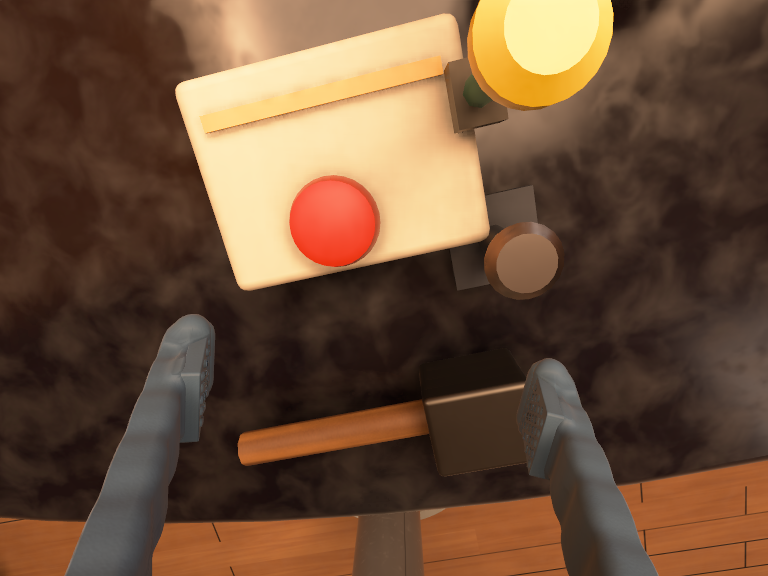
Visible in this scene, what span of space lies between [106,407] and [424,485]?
12.11 inches

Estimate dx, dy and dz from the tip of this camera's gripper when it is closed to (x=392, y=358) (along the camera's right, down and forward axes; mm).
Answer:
(12, 28, 195)

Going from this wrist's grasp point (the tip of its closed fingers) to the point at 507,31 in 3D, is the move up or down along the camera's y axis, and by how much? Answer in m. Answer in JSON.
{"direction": "up", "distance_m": 0.111}

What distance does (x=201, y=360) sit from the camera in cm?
13.6

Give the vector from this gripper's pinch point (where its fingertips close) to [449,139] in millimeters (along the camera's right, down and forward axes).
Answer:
(45, -127, 88)

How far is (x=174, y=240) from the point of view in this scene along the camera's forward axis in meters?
0.345

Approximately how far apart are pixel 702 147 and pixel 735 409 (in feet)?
0.766

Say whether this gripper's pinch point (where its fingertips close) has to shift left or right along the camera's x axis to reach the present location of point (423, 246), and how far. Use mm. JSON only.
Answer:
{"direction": "right", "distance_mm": 31}

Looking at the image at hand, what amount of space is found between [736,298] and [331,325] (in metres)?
0.337

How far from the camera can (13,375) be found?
0.383 m

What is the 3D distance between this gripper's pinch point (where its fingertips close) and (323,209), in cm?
12.2

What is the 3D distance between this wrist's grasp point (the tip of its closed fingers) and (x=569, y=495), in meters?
0.083

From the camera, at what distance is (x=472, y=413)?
308 mm

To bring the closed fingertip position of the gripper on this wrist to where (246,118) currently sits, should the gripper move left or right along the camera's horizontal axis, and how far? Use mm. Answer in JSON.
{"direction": "left", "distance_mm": 80}

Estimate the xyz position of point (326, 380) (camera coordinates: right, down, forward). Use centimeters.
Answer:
(-5.2, 8.3, 37.6)

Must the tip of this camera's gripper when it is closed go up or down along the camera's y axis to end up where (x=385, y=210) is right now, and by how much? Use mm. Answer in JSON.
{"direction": "up", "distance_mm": 85}

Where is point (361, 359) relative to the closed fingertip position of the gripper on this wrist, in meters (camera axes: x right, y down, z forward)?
(-0.015, 0.029, 0.197)

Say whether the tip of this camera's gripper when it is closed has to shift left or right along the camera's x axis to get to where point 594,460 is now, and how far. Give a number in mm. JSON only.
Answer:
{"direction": "right", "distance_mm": 64}

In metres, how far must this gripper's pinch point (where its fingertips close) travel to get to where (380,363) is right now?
0.200

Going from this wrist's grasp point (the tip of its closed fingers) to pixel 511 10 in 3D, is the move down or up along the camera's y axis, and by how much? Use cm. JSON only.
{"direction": "up", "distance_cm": 11.6}
